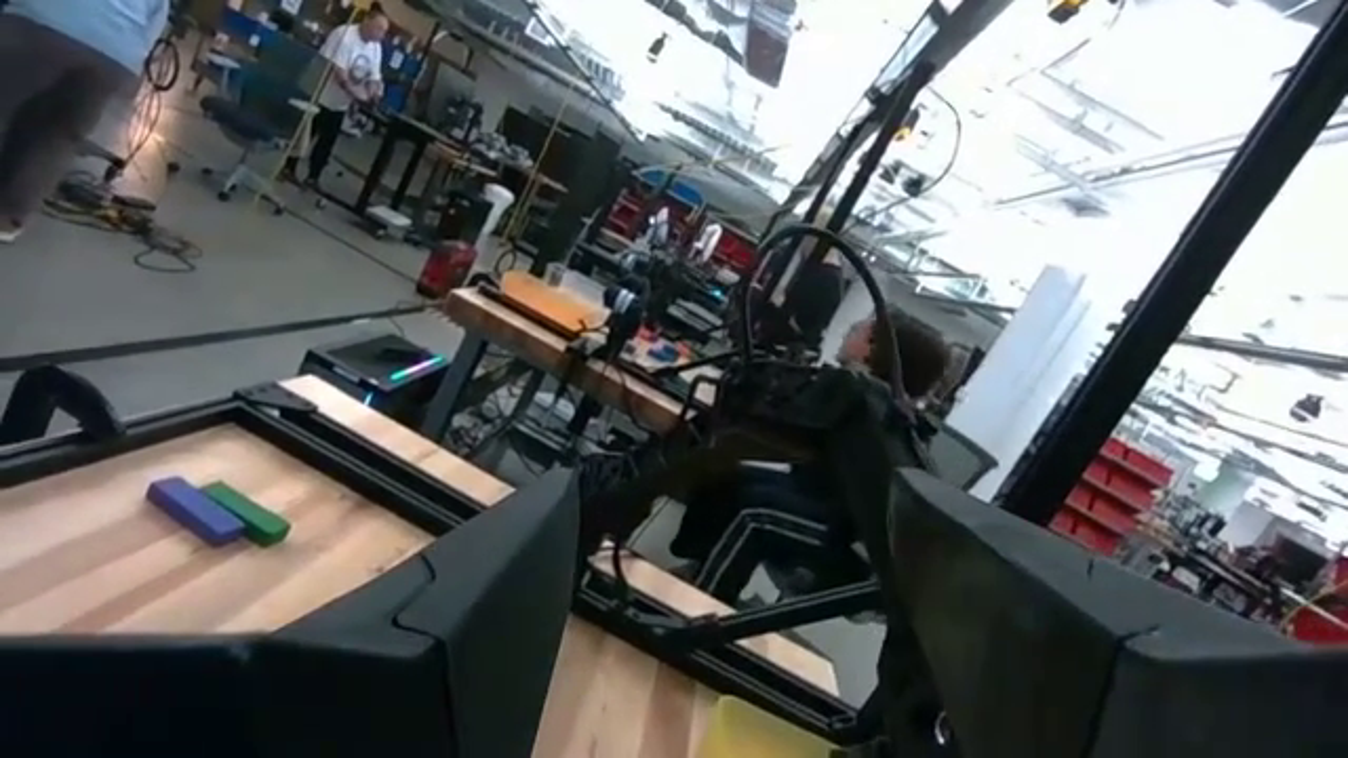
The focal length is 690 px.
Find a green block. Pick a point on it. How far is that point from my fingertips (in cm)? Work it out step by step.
Where the fingertips would meet: at (741, 504), depth ≈ 11.0 cm
Green block: at (264, 525), depth ≈ 56.0 cm
Ahead = object depth − fingertip depth = 56.0 − 11.0 = 45.0 cm
Right of the fingertips ≈ -35.3 cm
Down from the fingertips ≈ 9.7 cm
Distance = √(ahead² + right² + down²) = √(45.0² + (-35.3)² + 9.7²) = 58.0 cm
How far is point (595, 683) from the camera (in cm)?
60.3
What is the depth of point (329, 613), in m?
0.06
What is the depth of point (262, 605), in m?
0.50
